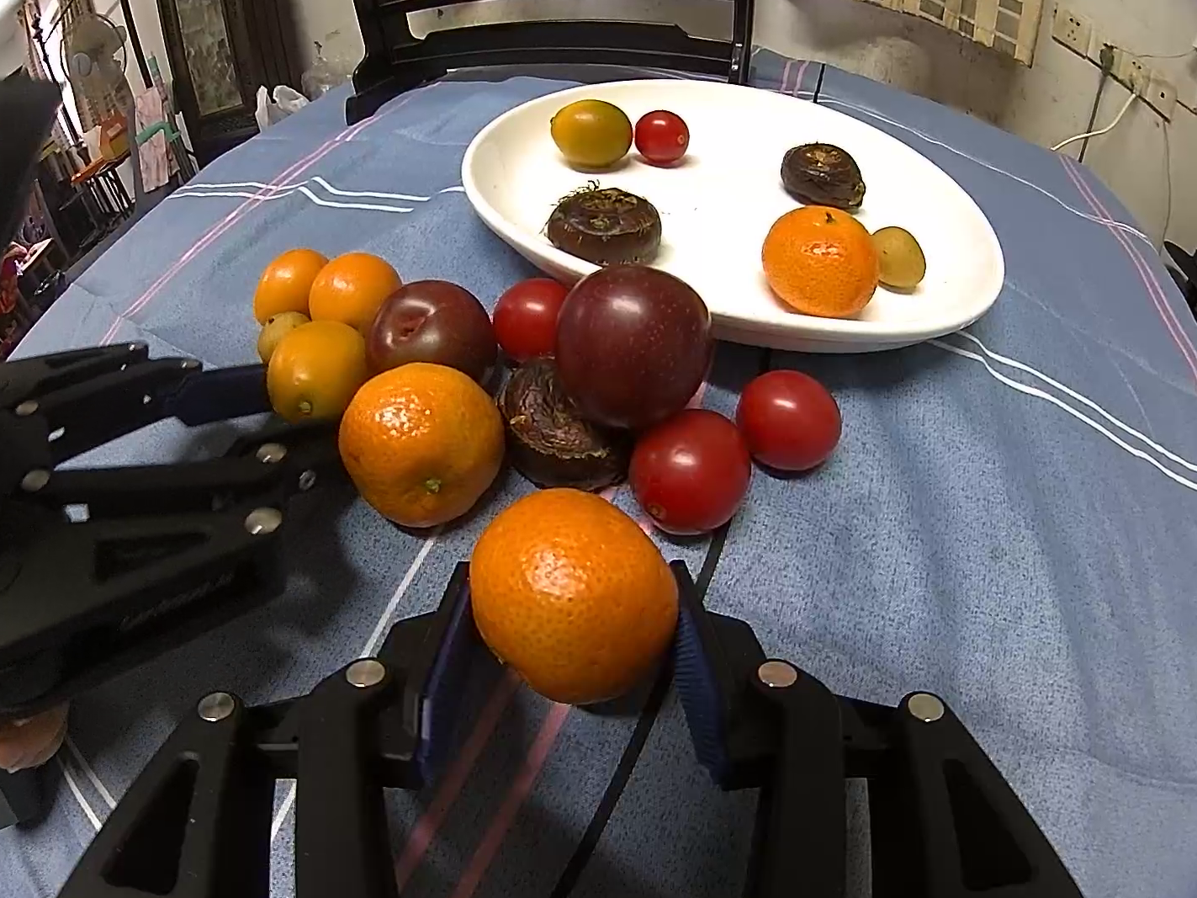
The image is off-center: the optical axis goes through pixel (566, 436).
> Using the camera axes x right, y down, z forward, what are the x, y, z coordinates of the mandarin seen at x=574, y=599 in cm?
(0.1, 2.6, 8.5)
